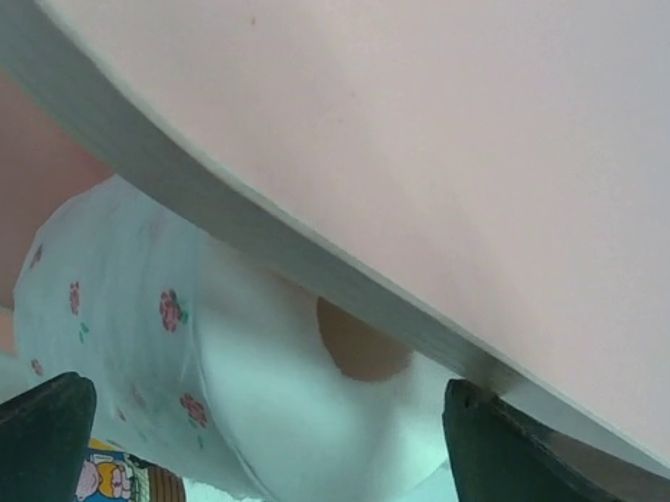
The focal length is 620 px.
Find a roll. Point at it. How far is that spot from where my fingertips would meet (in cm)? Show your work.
Where the fingertips would meet: pixel (264, 389), depth ≈ 14.9 cm
Roll: pixel (152, 311), depth ≈ 13.9 cm
Forward = object depth - fingertip depth = 13.9 - 14.9 = -1.0 cm
Right of the fingertips ≈ -2.5 cm
Down from the fingertips ≈ -1.8 cm
Distance = √(forward² + right² + down²) = √((-1.0)² + (-2.5)² + (-1.8)²) = 3.2 cm
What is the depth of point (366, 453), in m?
0.157
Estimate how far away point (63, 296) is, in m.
0.177
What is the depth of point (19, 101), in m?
0.212
